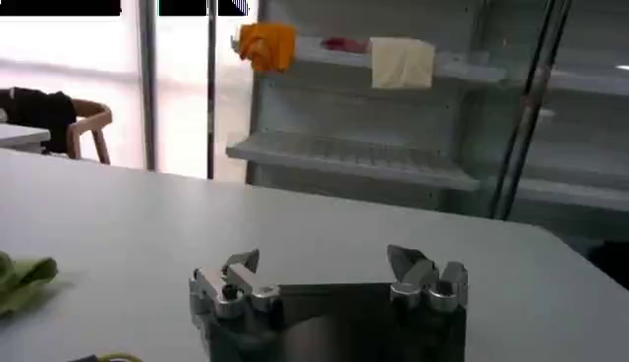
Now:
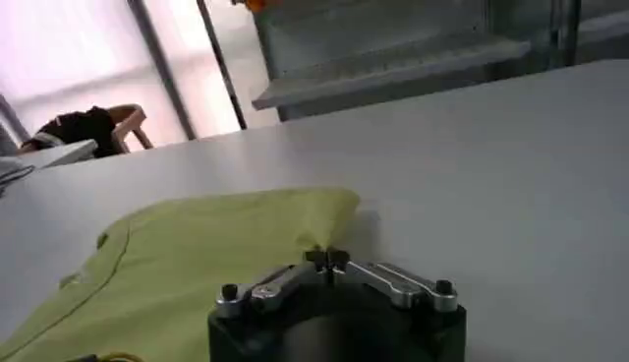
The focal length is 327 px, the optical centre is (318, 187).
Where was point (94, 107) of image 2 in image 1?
[60, 93]
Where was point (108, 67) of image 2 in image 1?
[93, 61]
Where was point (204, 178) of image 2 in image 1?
[160, 220]
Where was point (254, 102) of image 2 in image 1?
[228, 149]
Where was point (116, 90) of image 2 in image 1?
[90, 85]
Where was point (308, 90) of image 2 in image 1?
[283, 155]
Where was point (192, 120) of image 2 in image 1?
[158, 142]
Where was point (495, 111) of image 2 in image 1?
[443, 244]
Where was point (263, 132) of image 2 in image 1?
[231, 188]
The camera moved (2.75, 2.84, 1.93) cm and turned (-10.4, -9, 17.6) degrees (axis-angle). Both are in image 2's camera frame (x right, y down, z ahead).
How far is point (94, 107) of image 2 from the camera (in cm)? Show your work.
Match in image 1: (60, 93)
Lens distortion: small
Without the rotation = (60, 93) rotated by (10.4, 9, -17.6) degrees = (102, 112)
Disparity in x = 102 - 94 = 8 px, too small to triangulate
Estimated depth ~ 179.2 cm
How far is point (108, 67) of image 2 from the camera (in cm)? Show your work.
Match in image 1: (93, 61)
Lens distortion: small
Without the rotation = (93, 61) rotated by (10.4, 9, -17.6) degrees = (115, 72)
Disparity in x = 115 - 108 = 7 px, too small to triangulate
Estimated depth ~ 186.0 cm
